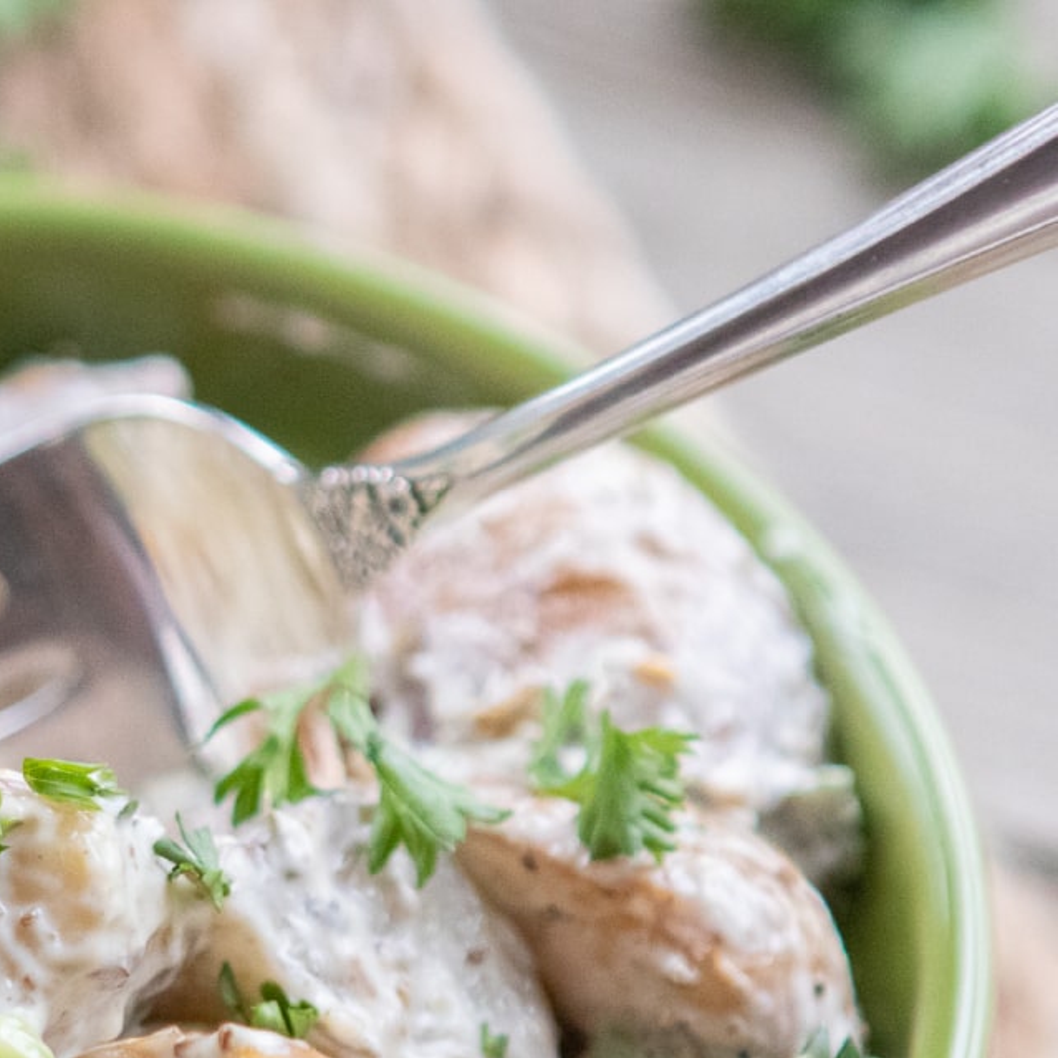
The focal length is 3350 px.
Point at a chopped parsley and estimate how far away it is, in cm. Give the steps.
Pixel: (399, 774)
Endpoints: (227, 712), (495, 820)
Apparent size = √((495 - 227)² + (820 - 712)²) = 289 px
True size ≈ 2.2 cm
Depth = focal length × true size / apparent size = 3350 × 2.2 / 289 = 25.5 cm
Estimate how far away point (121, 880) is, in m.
0.23
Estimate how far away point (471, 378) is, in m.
0.32
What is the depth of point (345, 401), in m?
0.33
